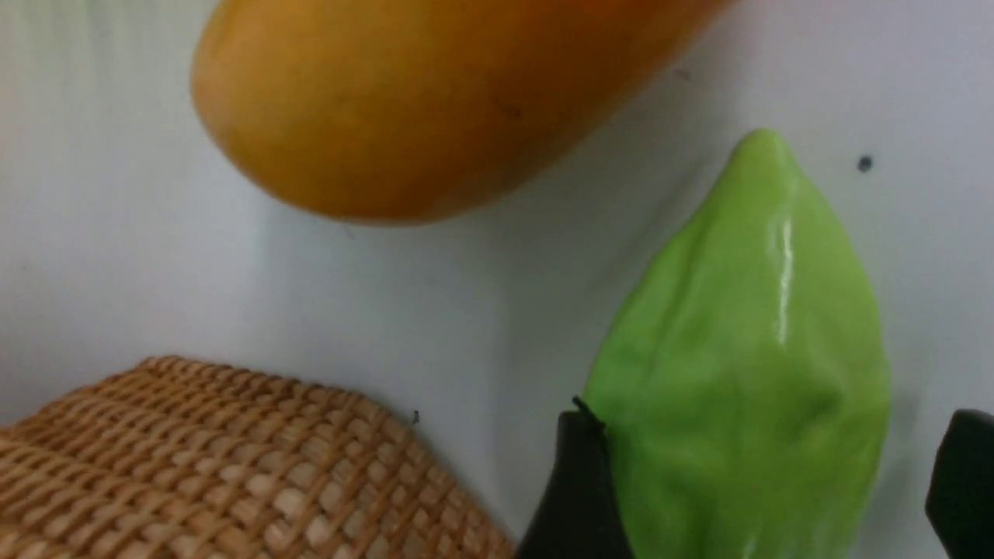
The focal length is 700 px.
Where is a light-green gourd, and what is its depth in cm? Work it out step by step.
Position in the image: (745, 349)
Edges: (603, 344), (881, 344)
Size in the image = 881 - 603 = 278 px
Actual size ≈ 4.4 cm
Depth = focal length * actual size / size in the image = 700 * 4.4 / 278 = 11.1 cm
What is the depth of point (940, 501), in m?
0.107
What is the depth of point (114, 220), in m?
0.218
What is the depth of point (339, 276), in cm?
17.7
